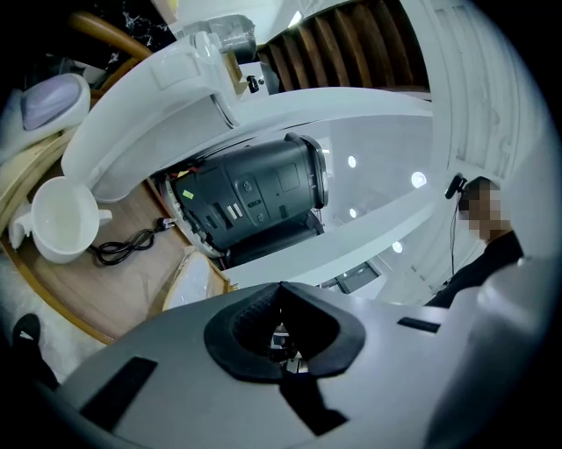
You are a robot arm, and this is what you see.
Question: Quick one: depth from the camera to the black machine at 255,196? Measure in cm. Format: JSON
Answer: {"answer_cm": 78}

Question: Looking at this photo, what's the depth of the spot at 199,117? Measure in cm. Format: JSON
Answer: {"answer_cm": 10}

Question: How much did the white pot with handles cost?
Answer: Can't tell from the photo

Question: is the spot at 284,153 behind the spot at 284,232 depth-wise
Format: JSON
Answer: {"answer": false}

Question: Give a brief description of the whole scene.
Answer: A wide fisheye view shows an indoor space with a wooden surface holding a white two-handled pot and a coiled black cable. A dark, boxy machine sits near the middle, with white curved objects around it. A person in dark clothing with a blurred face is at the right, and part of a grey gripper fills the bottom.

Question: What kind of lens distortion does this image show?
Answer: Strong fisheye curvature

